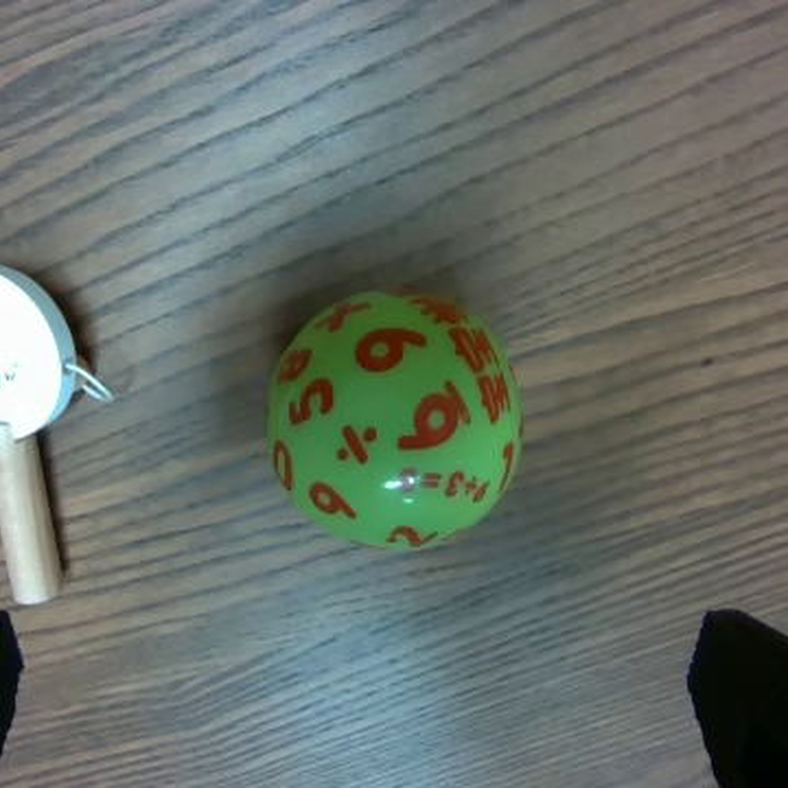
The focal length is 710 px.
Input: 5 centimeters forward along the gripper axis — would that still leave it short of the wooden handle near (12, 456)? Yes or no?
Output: yes
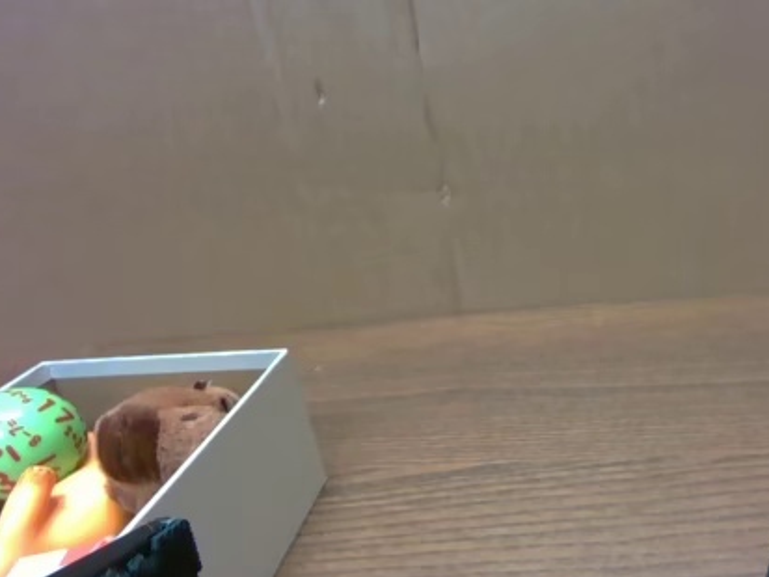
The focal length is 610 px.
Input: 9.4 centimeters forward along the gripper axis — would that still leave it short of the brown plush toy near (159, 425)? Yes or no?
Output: yes
